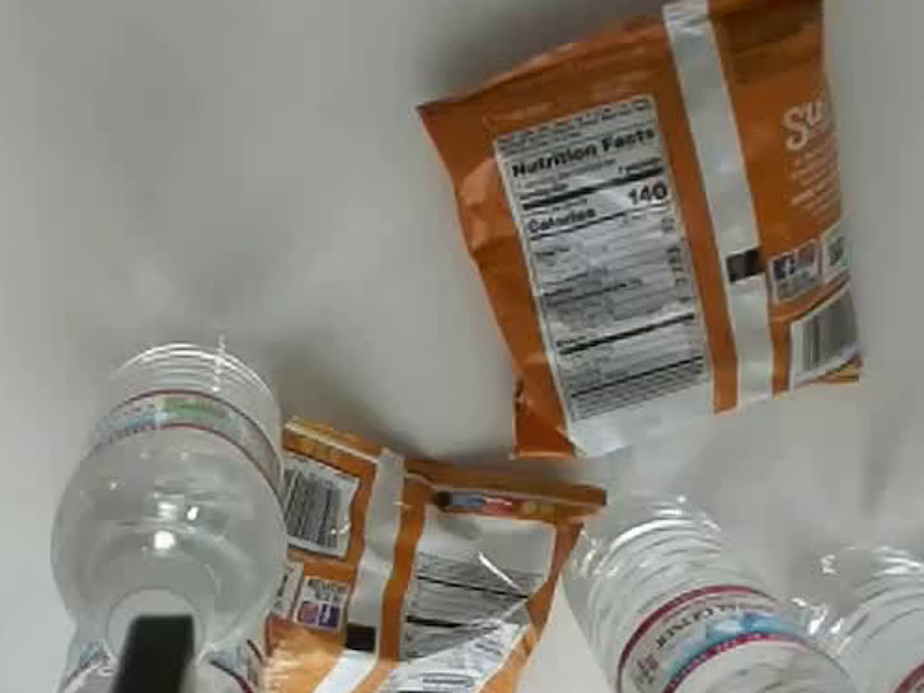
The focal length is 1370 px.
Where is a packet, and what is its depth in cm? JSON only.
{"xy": [639, 153], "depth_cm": 45.6}
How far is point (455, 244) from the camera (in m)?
0.49
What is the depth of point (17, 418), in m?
0.51
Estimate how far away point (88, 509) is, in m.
0.35
